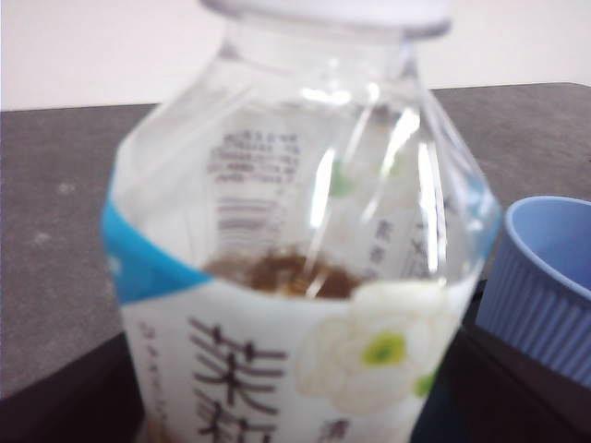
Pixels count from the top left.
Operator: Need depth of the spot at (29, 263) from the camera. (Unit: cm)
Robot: 29.3 cm
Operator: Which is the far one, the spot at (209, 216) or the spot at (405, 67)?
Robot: the spot at (405, 67)
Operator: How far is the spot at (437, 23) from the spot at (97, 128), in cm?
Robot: 51.8 cm
